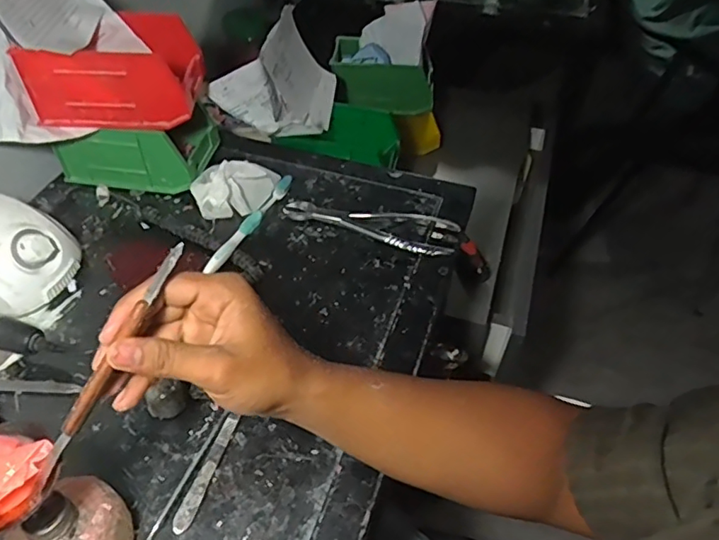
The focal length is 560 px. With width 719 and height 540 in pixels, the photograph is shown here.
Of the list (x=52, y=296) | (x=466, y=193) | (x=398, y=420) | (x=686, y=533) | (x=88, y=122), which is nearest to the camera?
(x=686, y=533)

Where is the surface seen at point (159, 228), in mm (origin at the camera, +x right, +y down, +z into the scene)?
(-220, -46, 607)

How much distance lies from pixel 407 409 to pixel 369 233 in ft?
0.827

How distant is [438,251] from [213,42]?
655mm

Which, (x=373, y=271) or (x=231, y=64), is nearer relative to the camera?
(x=373, y=271)

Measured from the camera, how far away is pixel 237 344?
0.346 metres

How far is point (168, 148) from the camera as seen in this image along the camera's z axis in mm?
607

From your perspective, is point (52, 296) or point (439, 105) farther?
point (439, 105)

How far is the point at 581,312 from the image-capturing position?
145.0 centimetres

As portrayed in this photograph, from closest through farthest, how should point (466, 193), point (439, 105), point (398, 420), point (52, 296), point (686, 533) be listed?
point (686, 533) < point (398, 420) < point (52, 296) < point (466, 193) < point (439, 105)

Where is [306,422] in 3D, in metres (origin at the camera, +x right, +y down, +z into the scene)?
(-0.037, 0.106, 0.390)

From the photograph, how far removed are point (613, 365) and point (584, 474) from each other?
106.3cm

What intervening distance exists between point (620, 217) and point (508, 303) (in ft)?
2.641

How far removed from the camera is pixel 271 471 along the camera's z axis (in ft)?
1.427

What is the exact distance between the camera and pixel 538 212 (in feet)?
2.794

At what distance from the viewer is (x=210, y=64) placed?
3.353ft

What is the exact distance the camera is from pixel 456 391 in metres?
0.427

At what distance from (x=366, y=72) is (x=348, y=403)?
0.629 metres

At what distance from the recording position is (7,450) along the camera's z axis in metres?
0.325

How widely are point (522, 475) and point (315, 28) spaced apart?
0.954 meters

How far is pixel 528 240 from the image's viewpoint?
83.3 cm

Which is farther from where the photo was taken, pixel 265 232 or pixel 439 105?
pixel 439 105

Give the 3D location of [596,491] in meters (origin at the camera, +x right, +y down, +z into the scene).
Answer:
(0.162, 0.151, 0.388)
